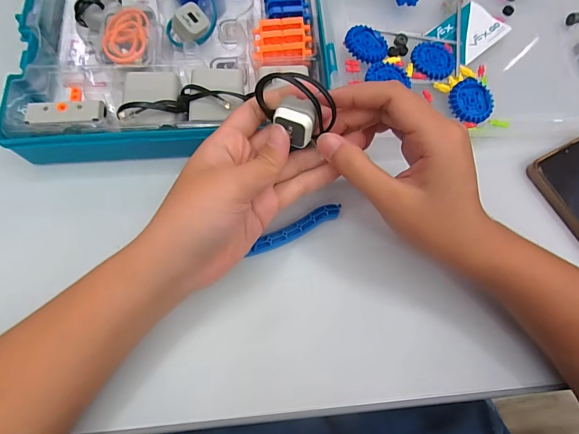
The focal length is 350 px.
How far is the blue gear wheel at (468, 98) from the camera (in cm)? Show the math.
Opposite edges: (469, 77), (469, 122)
Physical size ≈ 3.9 cm
Apparent size = 122 − 77 = 45 px
Depth = focal length × physical size ÷ apparent size = 350 × 3.9 ÷ 45 = 30.3 cm
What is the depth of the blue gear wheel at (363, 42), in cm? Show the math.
Opposite edges: (344, 44), (387, 44)
Physical size ≈ 3.9 cm
Apparent size = 387 − 344 = 43 px
Depth = focal length × physical size ÷ apparent size = 350 × 3.9 ÷ 43 = 31.7 cm
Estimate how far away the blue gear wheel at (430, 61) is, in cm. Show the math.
Opposite edges: (411, 61), (455, 61)
Physical size ≈ 4.0 cm
Apparent size = 455 − 411 = 44 px
Depth = focal length × physical size ÷ apparent size = 350 × 4.0 ÷ 44 = 31.8 cm
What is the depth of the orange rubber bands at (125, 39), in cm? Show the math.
Opposite edges: (125, 7), (125, 65)
Physical size ≈ 4.8 cm
Apparent size = 65 − 7 = 58 px
Depth = focal length × physical size ÷ apparent size = 350 × 4.8 ÷ 58 = 29.0 cm
